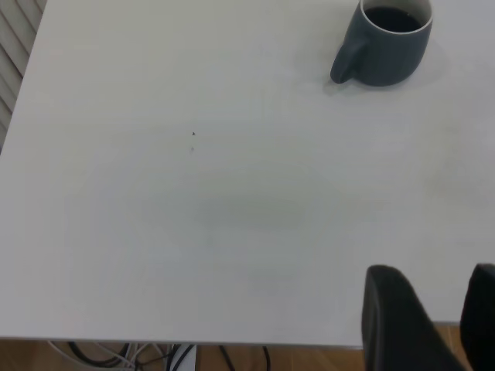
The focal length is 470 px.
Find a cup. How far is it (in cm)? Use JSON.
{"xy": [382, 50], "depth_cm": 52.5}
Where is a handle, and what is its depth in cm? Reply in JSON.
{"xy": [349, 54], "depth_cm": 52.5}
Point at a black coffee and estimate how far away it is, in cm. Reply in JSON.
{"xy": [394, 19], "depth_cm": 56.3}
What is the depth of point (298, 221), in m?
0.505
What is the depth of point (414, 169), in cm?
53.3
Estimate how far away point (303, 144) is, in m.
0.549
